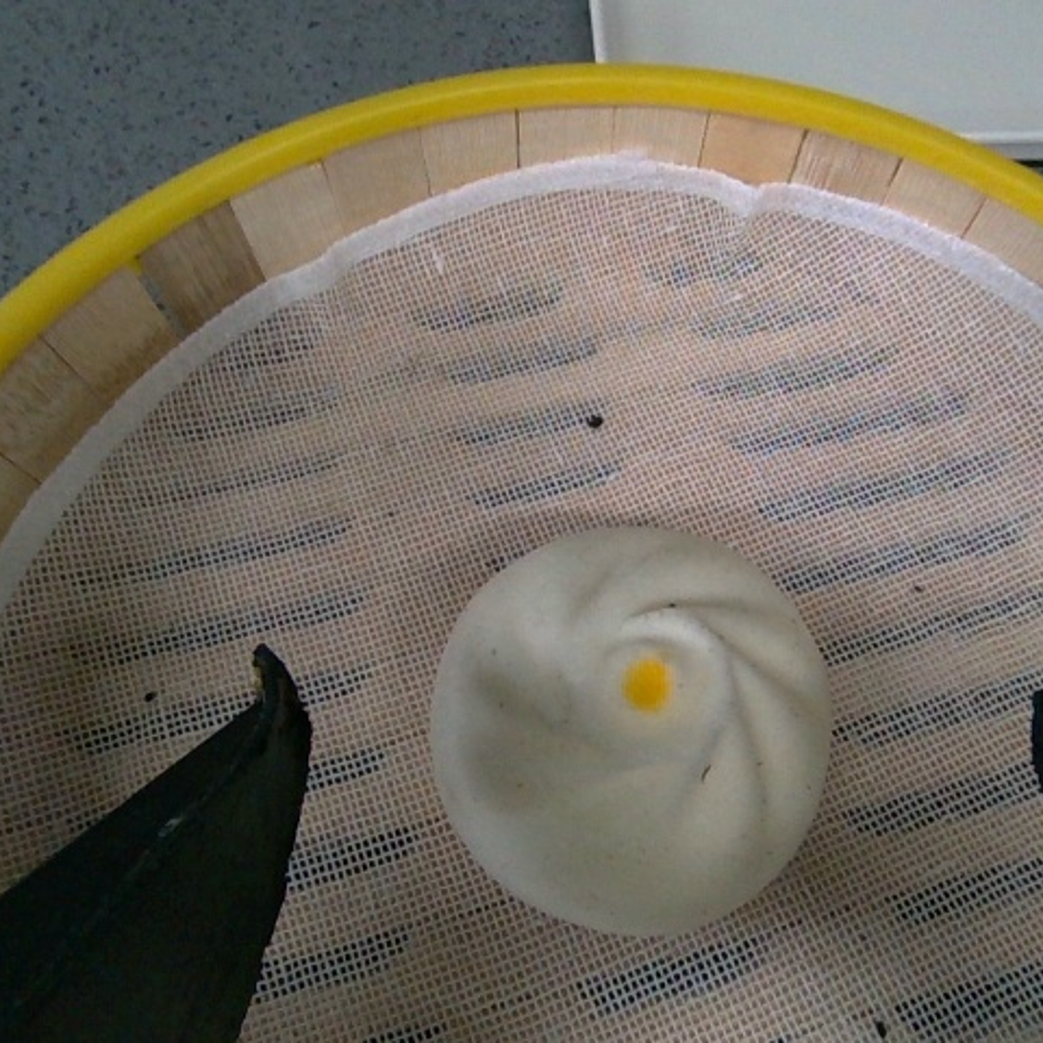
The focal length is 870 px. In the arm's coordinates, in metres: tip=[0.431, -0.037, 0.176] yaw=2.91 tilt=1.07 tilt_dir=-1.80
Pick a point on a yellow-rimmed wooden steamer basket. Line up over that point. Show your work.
Yellow-rimmed wooden steamer basket: at (844, 957)
Spot straight below the gripper: (659, 722)
Error right in the image ~ 0.030 m
Error up in the image ~ -0.022 m
Image right, in the arm's axes = (cos(yaw), sin(yaw)) = (cos(2.91), sin(2.91)) = (-0.973, 0.230)
Image up, in the arm's axes = (-sin(yaw), cos(yaw)) = (-0.230, -0.973)
Move = error right * image right + error up * image up = 0.030 * (-0.973, 0.230) + (-0.022) * (-0.230, -0.973) = (-0.024, 0.028) m
New position = tip + move = (0.431, -0.037) + (-0.024, 0.028) = (0.407, -0.009) m
Length of the move = sqrt((-0.024)**2 + 0.028**2) = 0.037 m
Lined up before the move (within 0.02 m)? 0.037 >= 0.02, so no
